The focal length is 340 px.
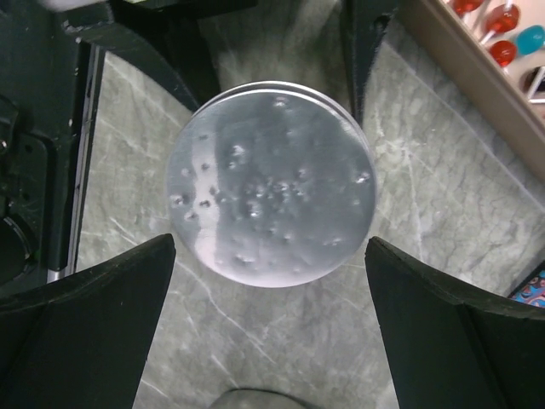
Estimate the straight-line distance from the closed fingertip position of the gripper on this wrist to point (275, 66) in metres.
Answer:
0.123

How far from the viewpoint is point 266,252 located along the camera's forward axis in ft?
0.457

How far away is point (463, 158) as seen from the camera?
0.214 m

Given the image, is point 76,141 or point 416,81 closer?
point 416,81

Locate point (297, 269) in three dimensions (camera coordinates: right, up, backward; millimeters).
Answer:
(8, -28, -141)

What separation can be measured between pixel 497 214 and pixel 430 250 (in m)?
0.049

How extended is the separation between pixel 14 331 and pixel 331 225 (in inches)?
3.95

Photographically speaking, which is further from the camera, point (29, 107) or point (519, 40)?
point (29, 107)

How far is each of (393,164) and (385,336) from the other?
0.129m

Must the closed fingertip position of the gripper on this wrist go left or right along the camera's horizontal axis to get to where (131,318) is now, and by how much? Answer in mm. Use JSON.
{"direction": "left", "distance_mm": 43}

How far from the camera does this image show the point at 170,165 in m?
0.128

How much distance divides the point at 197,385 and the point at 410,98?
1.005 ft

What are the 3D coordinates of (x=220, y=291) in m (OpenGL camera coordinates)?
(-0.049, -0.073, -0.276)

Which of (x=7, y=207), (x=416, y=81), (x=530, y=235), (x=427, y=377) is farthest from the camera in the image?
(x=7, y=207)

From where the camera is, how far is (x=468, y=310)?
0.072 meters

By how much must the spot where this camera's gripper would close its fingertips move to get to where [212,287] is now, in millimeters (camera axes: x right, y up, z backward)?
(-50, -51, -127)

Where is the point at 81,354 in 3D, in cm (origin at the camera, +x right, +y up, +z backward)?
(-4.9, -3.8, -8.3)

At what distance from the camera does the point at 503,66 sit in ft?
0.603

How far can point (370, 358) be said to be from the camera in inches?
10.88

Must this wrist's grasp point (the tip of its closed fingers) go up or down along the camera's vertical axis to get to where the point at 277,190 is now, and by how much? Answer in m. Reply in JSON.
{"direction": "up", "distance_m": 0.023}

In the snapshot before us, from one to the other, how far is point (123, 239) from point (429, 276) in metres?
0.245

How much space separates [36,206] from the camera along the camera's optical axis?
26.6cm

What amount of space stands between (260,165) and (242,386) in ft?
0.854

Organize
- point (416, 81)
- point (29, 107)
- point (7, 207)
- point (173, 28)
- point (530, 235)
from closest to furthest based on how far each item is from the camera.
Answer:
1. point (173, 28)
2. point (416, 81)
3. point (530, 235)
4. point (29, 107)
5. point (7, 207)

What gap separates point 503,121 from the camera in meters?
0.184

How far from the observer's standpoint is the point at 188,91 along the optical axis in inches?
6.85

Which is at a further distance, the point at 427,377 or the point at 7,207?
the point at 7,207
